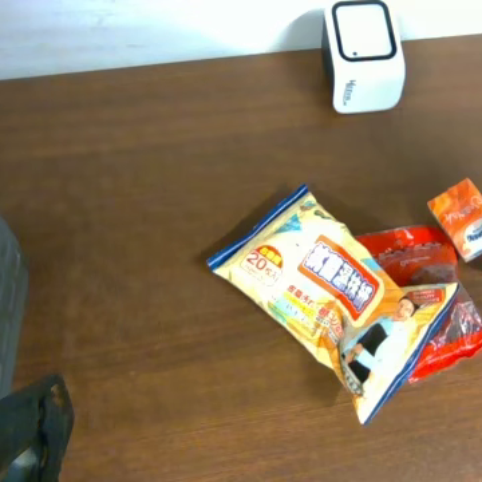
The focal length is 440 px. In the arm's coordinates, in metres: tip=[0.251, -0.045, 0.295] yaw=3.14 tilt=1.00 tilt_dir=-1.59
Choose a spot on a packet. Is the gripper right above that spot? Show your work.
Packet: at (296, 265)
Where the gripper would land: (274, 474)
Error right in the image ≈ 0.016 m
Error up in the image ≈ 0.172 m
Image right, in the arm's axes = (cos(yaw), sin(yaw)) = (cos(3.14), sin(3.14)) = (-1.000, 0.002)
Image up, in the arm's axes = (-sin(yaw), cos(yaw)) = (-0.002, -1.000)
Move = error right × image right + error up × image up = 0.016 × (-1.000, 0.002) + 0.172 × (-0.002, -1.000) = (-0.016, -0.172) m
Target = tip + move = (0.251, -0.045) + (-0.016, -0.172) = (0.235, -0.217) m
Length of the move = √((-0.016)² + (-0.172)²) = 0.173 m
Lined up (within 0.02 m)? 0.173 ≥ 0.02, so no
